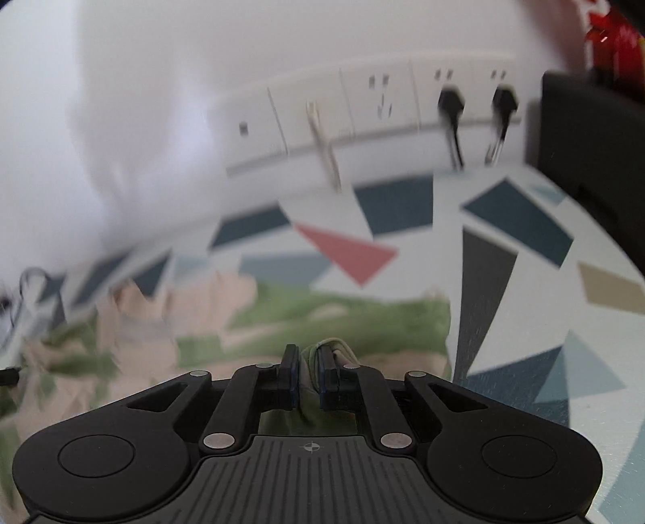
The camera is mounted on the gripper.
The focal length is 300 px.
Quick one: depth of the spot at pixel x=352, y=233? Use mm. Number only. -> 289
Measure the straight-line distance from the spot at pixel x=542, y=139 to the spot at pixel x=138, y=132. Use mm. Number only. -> 514
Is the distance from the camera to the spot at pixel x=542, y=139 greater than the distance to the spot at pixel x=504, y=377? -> Yes.
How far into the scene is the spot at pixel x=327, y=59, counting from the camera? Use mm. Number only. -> 267
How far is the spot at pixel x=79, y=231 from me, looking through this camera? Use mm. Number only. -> 373
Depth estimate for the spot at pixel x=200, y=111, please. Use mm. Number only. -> 295
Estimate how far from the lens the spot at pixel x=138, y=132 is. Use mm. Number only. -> 300
